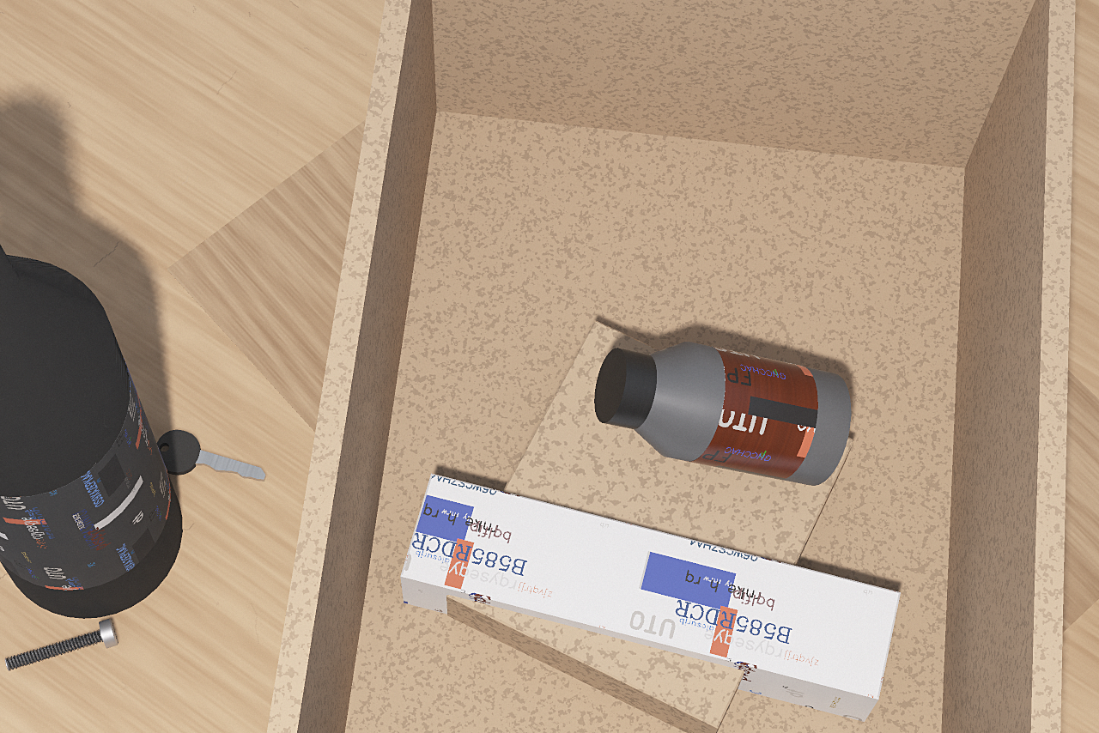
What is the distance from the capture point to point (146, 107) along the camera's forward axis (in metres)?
1.013

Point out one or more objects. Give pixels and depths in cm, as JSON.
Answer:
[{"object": "box", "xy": [655, 593], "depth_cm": 88.7}, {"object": "bolt", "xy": [66, 646], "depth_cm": 90.7}]

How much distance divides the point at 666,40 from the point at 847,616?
25.1 centimetres

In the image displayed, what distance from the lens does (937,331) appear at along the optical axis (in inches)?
38.43

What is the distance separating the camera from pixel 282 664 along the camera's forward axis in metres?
0.740

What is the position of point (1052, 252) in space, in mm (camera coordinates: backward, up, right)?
(-806, 41, 182)

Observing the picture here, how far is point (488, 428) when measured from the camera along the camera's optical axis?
0.953 m

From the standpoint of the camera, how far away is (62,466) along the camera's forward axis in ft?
2.522

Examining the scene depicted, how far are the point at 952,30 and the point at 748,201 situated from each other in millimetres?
135

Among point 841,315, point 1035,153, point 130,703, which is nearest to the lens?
point 1035,153

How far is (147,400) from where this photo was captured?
37.71 inches

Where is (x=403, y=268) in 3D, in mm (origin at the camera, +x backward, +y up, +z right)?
(-935, 41, -61)

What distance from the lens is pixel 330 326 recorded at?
0.973 metres

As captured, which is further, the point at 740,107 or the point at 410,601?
the point at 740,107

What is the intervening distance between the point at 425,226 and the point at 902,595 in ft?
0.865

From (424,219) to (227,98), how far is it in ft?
0.362

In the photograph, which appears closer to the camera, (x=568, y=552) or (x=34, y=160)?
(x=568, y=552)

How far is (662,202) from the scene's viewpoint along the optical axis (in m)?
0.997
